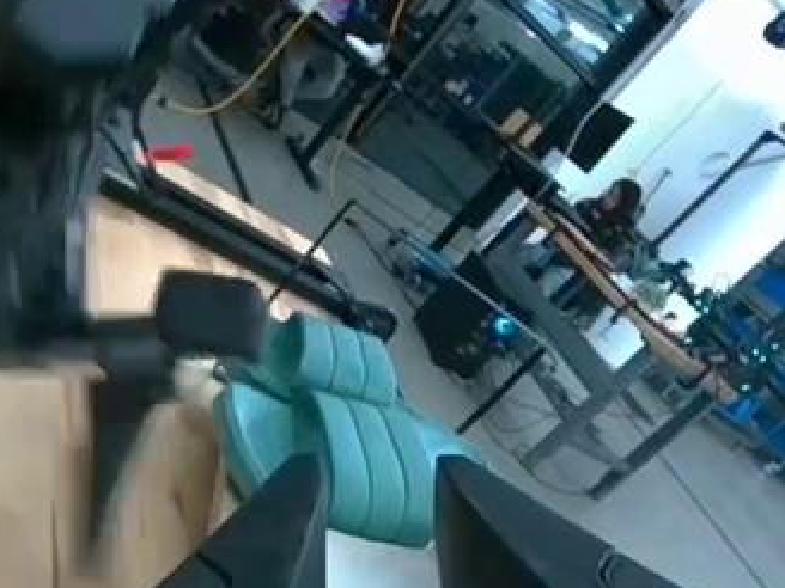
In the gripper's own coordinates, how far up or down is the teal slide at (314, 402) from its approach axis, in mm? down by 148
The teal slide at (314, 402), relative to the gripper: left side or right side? left
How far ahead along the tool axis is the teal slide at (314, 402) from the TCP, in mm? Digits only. 350
